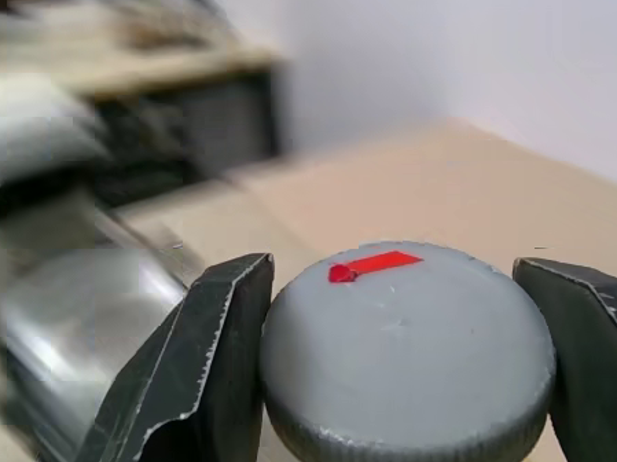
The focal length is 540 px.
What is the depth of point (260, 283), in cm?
9.1
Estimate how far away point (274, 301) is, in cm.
9.6
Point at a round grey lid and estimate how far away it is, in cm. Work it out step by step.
Pixel: (407, 363)
Endpoints: (260, 370), (554, 370)
Size in the image = 554 − 260 = 294 px
Physical size ≈ 4.4 cm
Distance = focal length × physical size / size in the image = 540 × 4.4 / 294 = 8.1 cm
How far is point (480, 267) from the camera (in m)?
0.098
